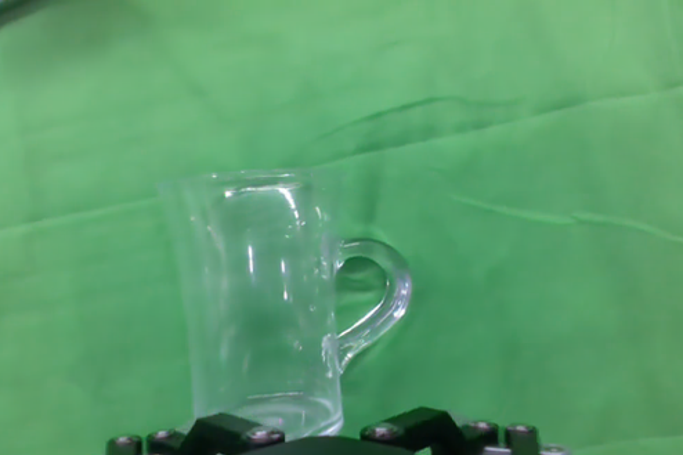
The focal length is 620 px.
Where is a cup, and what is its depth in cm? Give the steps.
Pixel: (263, 253)
Endpoints: (187, 316), (411, 282)
Apparent size = sqrt((411 - 187)^2 + (316 - 282)^2) = 227 px
Physical size ≈ 12.5 cm
Depth = focal length * physical size / apparent size = 620 * 12.5 / 227 = 34.1 cm
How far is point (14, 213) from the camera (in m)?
0.356
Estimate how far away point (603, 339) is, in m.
0.331
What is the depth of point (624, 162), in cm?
33.2
